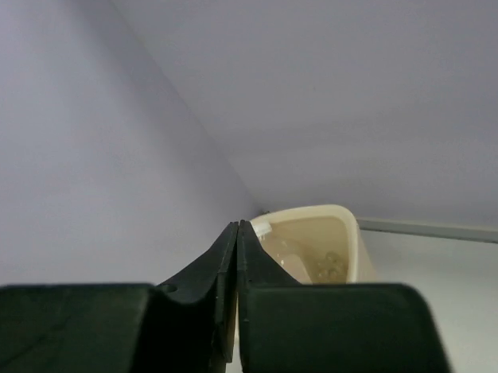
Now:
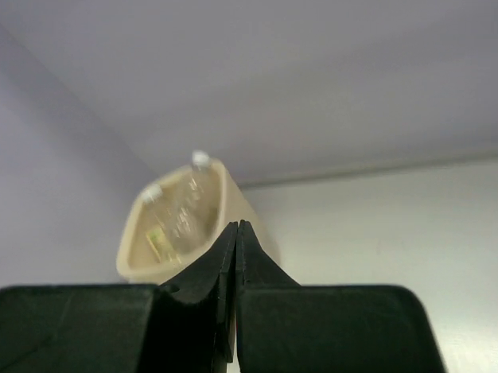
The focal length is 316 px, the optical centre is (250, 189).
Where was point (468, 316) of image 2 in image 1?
out of view
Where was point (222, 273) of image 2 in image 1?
on the gripper
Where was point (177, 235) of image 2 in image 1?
hidden
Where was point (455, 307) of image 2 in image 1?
out of view
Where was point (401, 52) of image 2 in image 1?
out of view
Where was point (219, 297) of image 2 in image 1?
on the gripper
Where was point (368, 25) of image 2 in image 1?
out of view
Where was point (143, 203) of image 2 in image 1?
hidden
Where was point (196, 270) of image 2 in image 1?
on the gripper
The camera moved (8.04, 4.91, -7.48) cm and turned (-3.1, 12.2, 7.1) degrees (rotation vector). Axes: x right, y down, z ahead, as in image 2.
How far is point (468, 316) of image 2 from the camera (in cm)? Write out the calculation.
Match in image 1: out of view, so can't triangulate
Estimated depth: about 46.6 cm
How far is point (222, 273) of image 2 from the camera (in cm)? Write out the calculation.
Match in image 1: it moves with the camera, so can't triangulate
Estimated depth: about 8.7 cm
